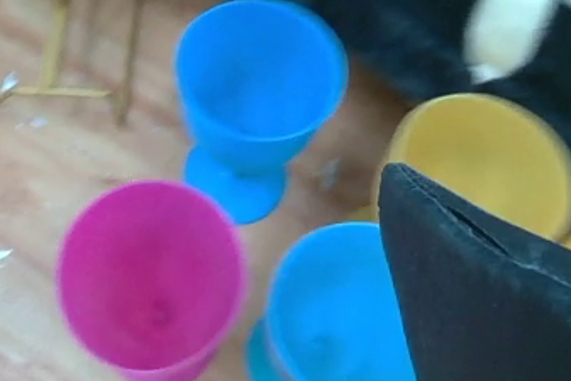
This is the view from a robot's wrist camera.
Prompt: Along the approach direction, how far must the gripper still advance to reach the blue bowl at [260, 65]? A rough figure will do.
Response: about 7 inches

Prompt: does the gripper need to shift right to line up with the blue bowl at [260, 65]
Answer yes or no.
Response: yes

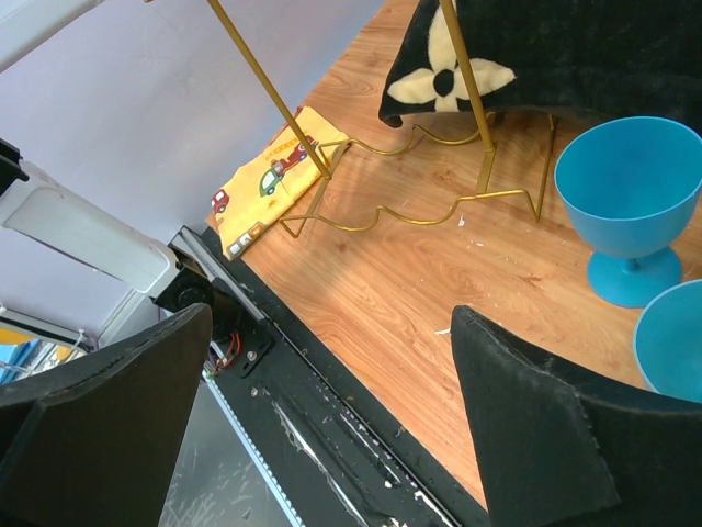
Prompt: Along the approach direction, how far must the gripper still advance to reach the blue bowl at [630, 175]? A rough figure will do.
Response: about 7 inches

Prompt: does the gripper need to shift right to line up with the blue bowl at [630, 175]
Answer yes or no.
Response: yes

